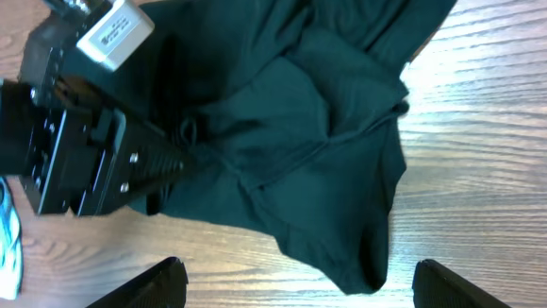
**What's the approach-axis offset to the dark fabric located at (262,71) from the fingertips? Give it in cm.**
20 cm

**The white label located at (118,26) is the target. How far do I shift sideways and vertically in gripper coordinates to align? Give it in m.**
Left 0.11 m and up 0.07 m

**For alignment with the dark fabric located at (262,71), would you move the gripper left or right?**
Left

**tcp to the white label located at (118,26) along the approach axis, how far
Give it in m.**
0.12 m

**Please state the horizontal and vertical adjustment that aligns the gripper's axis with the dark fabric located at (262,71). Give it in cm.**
Left 3 cm and up 3 cm

